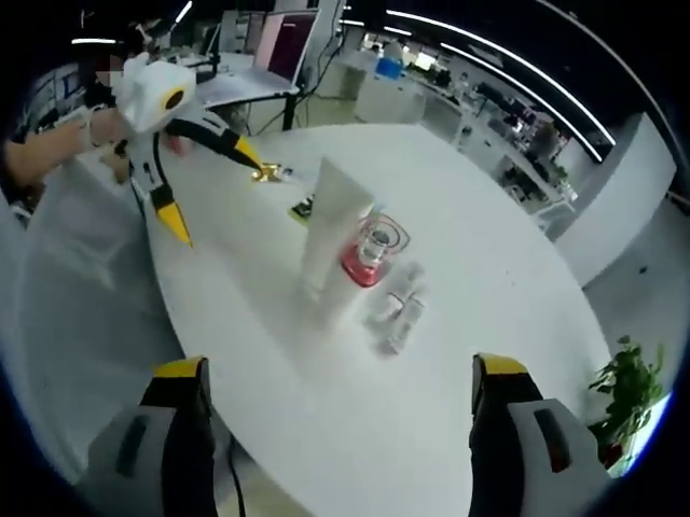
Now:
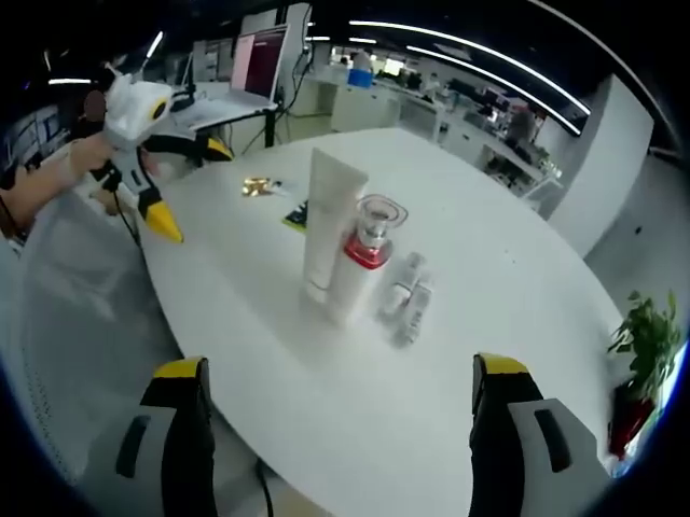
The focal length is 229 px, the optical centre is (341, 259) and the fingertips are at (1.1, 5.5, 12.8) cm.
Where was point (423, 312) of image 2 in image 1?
[412, 326]
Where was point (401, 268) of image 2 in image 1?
[397, 279]
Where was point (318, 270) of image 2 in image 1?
[315, 272]
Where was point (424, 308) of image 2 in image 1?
[414, 321]
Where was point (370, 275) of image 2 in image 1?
[363, 291]
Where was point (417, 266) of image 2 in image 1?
[414, 278]
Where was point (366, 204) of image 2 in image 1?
[368, 224]
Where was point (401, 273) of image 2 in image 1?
[396, 284]
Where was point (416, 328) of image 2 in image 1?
[402, 341]
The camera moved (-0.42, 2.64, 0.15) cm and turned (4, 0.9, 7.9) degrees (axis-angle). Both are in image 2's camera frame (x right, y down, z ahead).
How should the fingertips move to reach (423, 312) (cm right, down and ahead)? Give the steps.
Same point in image 1: (412, 326)
Lens distortion: small
Without the rotation = (412, 326) rotated by (-4, -0.9, -7.9) degrees = (419, 333)
Disparity in y = 333 − 312 = 21 px
Pixels from centre = 333 − 259 = 74 px
Depth = (focal length × move down − pixels from centre × move ahead) ÷ disparity = (229 × 2.64 − 74 × 0.15) ÷ 21 = (604.56 − 11.1) ÷ 21 = 593.46 ÷ 21 = 28.3 cm
Right of the camera ≈ 10.8 cm
Down from the camera ≈ 7.0 cm
Offset = (right, down, depth) − fingertips = (10.8, 7.0, 28.3) − (1.1, 5.5, 12.8) = (9.7, 1.5, 15.5) cm
Between the fingers? no
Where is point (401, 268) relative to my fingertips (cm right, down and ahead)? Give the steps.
Same point in image 1: (397, 279)
Lens distortion: small
Without the rotation = (397, 279) rotated by (-4, -0.9, -7.9) degrees = (397, 287)
Disparity in y = 287 − 268 = 19 px
Pixels from centre = 287 − 259 = 28 px
Depth = (focal length × move down − pixels from centre × move ahead) ÷ disparity = (229 × 2.64 − 28 × 0.15) ÷ 19 = (604.56 − 4.2) ÷ 19 = 600.36 ÷ 19 = 31.6 cm
Right of the camera ≈ 8.5 cm
Down from the camera ≈ 1.3 cm
Offset = (right, down, depth) − fingertips = (8.5, 1.3, 31.6) − (1.1, 5.5, 12.8) = (7.4, -4.2, 18.8) cm
Between the fingers? no
